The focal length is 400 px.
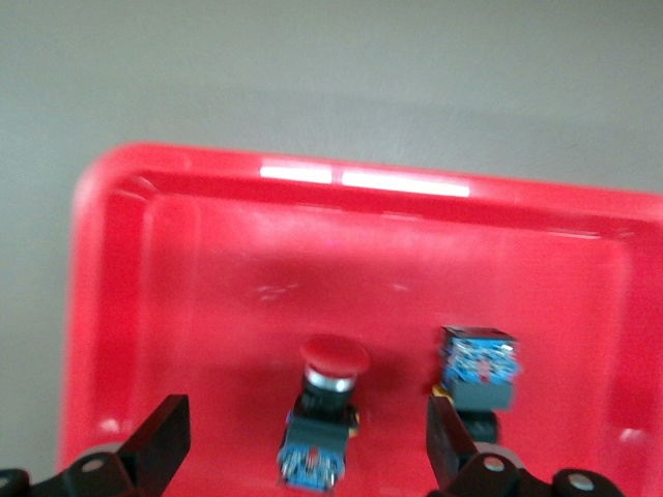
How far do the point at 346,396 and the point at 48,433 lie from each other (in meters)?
0.186

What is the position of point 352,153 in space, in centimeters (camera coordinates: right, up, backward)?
(1.0, 5.8, -23.3)

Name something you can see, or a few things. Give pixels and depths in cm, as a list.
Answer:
- red-capped button (321, 415): 21.3 cm
- red tray (208, 291): 23.5 cm

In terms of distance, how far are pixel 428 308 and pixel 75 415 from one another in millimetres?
202

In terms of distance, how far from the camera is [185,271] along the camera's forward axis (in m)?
0.234

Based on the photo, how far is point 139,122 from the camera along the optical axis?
231 mm

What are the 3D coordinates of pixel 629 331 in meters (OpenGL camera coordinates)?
(0.172, -0.046, -0.233)

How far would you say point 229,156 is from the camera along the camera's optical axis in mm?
195

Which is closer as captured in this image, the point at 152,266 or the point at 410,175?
the point at 410,175

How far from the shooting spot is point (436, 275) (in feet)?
0.773

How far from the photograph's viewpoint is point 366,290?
23.6 cm

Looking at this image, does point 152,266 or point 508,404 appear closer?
point 508,404

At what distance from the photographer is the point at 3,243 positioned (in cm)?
23.6

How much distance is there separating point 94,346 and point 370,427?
0.162m

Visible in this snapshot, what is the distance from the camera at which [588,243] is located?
23.4cm

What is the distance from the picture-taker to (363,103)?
23.1 centimetres
